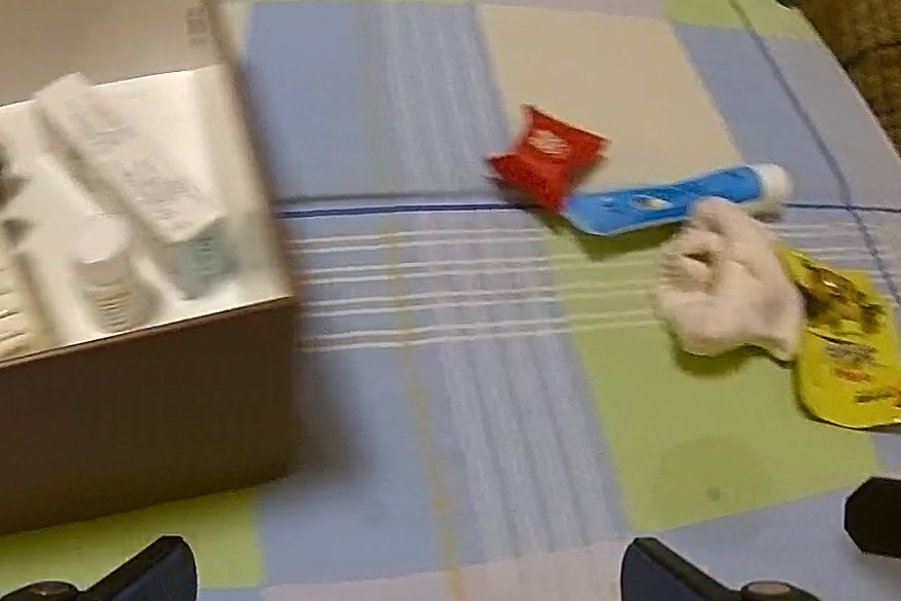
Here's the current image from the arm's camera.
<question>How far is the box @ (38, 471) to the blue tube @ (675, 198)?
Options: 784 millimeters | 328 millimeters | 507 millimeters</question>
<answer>328 millimeters</answer>
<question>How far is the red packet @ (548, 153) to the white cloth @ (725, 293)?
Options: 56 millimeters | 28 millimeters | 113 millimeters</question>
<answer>113 millimeters</answer>
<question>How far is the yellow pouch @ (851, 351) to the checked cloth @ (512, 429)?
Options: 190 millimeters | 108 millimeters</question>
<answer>190 millimeters</answer>
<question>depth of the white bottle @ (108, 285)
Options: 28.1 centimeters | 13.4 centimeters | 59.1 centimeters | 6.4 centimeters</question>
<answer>28.1 centimeters</answer>
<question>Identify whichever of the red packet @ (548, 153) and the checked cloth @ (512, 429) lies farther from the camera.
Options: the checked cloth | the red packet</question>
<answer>the red packet</answer>
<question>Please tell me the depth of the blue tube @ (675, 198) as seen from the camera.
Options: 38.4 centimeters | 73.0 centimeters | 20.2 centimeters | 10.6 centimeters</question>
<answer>38.4 centimeters</answer>
